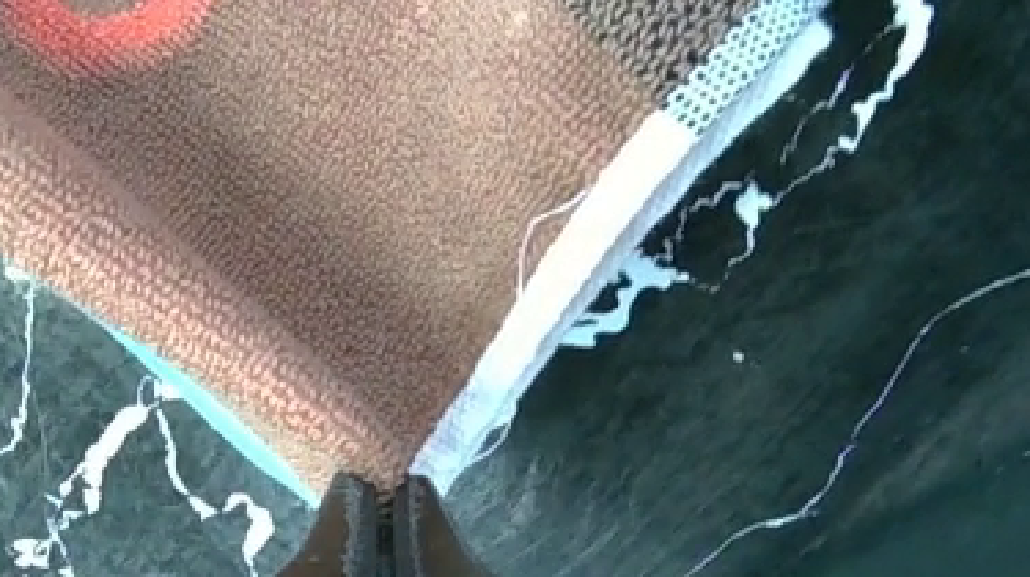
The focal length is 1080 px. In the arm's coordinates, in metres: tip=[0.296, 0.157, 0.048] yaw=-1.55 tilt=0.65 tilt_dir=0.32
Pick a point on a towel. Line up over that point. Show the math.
Towel: pixel (311, 23)
Where the gripper would land: (385, 498)
Gap right in the picture ~ -0.017 m
Gap up in the picture ~ 0.064 m
Picture right, in the arm's axes = (cos(yaw), sin(yaw)) = (cos(-1.55), sin(-1.55)) = (0.021, -1.000)
Picture up, in the arm's axes = (-sin(yaw), cos(yaw)) = (1.000, 0.021)
Move = gap right * picture right + gap up * picture up = -0.017 * (0.021, -1.000) + 0.064 * (1.000, 0.021) = (0.064, 0.018) m
Target = tip + move = (0.296, 0.157) + (0.064, 0.018) = (0.360, 0.175) m
Length of the move = sqrt(0.064**2 + 0.018**2) = 0.066 m
Already lined up (within 0.02 m)? 0.066 >= 0.02, so no
